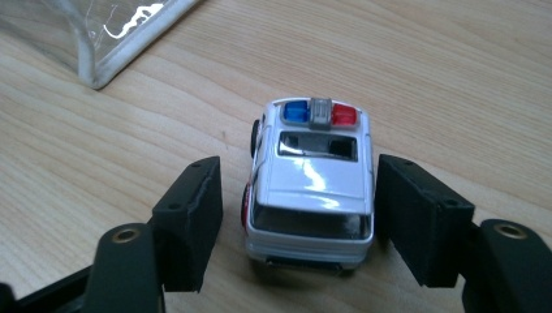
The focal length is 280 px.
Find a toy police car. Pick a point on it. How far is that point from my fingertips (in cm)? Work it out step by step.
Where the fingertips would meet: at (297, 172), depth ≈ 11.2 cm
Toy police car: at (310, 189), depth ≈ 7.5 cm
Forward = object depth - fingertip depth = 7.5 - 11.2 = -3.7 cm
Right of the fingertips ≈ 0.0 cm
Down from the fingertips ≈ 0.2 cm
Straight-line distance = sqrt(forward^2 + right^2 + down^2) = sqrt((-3.7)^2 + 0.0^2 + 0.2^2) = 3.7 cm
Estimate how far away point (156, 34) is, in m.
0.158
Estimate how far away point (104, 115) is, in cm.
13.3
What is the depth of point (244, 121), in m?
0.131
